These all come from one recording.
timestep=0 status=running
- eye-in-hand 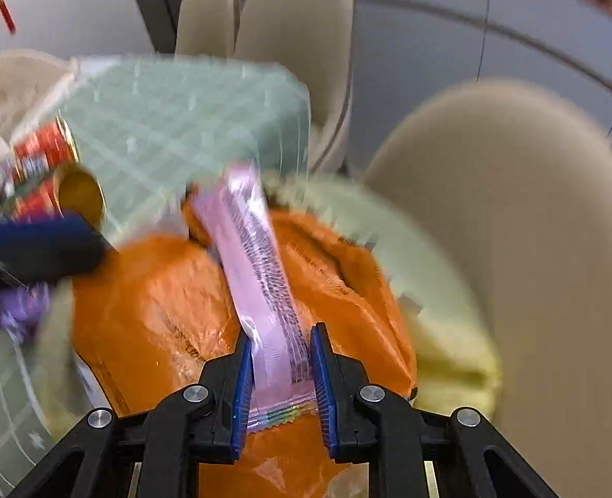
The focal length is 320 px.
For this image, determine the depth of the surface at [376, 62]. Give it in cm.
91.1 cm
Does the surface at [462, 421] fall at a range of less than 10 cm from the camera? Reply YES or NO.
YES
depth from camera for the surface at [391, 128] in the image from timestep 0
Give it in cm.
107.6 cm
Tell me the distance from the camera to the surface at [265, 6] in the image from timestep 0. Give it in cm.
69.2 cm
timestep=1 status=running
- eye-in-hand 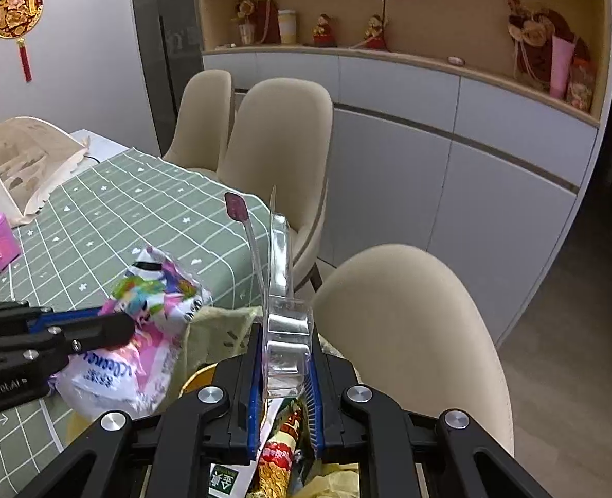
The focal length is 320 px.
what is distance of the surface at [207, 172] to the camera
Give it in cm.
122.7 cm
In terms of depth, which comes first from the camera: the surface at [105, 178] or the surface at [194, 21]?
The surface at [105, 178]
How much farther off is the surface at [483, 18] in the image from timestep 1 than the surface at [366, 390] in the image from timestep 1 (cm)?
66.6 cm
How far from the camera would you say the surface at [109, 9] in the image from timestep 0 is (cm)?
134.1 cm
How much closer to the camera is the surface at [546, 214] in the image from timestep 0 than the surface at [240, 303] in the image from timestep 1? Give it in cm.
29.1 cm
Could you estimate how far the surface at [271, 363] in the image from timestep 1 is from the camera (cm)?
8.7 cm
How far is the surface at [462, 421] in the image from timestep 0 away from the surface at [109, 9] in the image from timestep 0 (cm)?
244.5 cm
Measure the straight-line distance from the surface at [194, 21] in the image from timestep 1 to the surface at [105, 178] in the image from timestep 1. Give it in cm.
122.6 cm
